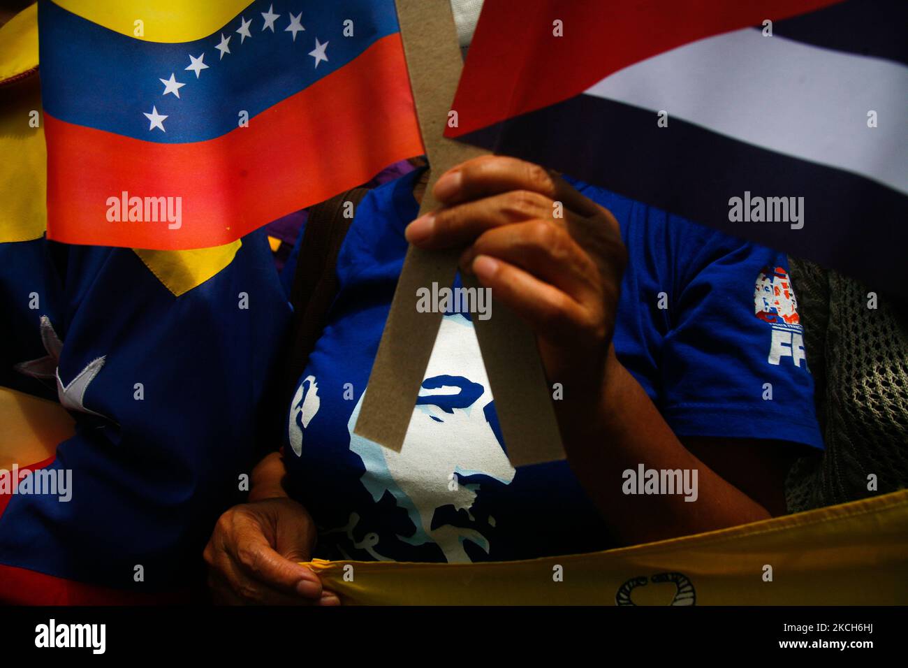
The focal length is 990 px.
(1) Camera-to-backpack strap range? In mm, please. Roughly is fine. Say it as you would aloud.
Solution: seven hundred fifty-seven millimetres
(2) What's the camera-distance offset of the spot at [36, 569] beyond the spot at [346, 68]? In mm, please. Roughly is fine. Say it as you would aloud.
Solution: one hundred forty-eight millimetres
(3) does the blue t-shirt exceed 500 millimetres in distance from the camera
Reply YES or NO.
Solution: YES
(4) Camera distance of the spot at [577, 107]? In mm, please. Roughly is fine. Say it as you would aloud.
Solution: five hundred one millimetres
(5) Between the blue t-shirt at [455, 434] and the spot at [577, 107], how far is it? In mm, please. Roughly is fine. Say it as you would aloud.
Solution: two hundred twenty-eight millimetres
